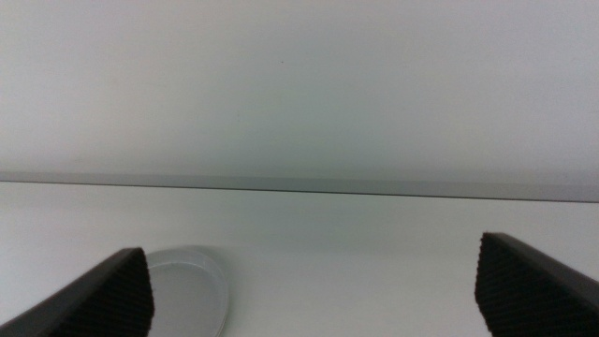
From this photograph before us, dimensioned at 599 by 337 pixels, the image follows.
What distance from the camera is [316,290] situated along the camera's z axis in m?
0.554

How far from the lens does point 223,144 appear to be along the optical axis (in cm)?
72.6

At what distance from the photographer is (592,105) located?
1.975ft

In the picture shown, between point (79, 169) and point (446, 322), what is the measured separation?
68.2 cm

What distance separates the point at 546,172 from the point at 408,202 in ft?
0.766

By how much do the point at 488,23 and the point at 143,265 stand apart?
56.6 centimetres

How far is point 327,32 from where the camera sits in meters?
0.580

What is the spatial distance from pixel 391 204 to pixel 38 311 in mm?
611

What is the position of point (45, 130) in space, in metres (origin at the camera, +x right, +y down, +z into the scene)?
(-0.436, -0.070, 0.747)

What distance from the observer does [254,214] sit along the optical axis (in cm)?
66.9

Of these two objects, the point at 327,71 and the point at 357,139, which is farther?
the point at 357,139

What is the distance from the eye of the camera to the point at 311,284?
22.13 inches

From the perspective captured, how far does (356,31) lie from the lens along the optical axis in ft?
1.884

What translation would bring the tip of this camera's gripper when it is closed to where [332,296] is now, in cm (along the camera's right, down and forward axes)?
(4.3, 13.0, 42.7)

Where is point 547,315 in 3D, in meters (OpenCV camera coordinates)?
(0.056, 0.032, 0.093)

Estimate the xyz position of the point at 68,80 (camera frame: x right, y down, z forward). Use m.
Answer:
(-0.356, -0.144, 0.675)

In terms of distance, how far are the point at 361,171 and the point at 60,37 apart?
0.513 meters

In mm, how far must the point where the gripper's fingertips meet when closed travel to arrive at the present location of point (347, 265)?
477

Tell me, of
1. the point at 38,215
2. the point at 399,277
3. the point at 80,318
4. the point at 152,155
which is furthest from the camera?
the point at 152,155

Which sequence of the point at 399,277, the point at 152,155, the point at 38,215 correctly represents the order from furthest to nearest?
the point at 152,155, the point at 38,215, the point at 399,277

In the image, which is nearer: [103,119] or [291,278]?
[291,278]

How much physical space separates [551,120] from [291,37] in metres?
0.399

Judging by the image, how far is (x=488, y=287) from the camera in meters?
0.119

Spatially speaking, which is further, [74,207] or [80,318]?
[74,207]

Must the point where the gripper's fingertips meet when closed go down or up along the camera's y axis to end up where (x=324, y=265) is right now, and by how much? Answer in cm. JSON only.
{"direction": "down", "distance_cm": 9.9}

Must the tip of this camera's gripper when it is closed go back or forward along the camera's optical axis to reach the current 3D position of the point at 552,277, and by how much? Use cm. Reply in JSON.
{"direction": "back", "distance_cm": 2.4}

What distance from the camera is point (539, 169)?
0.683 m
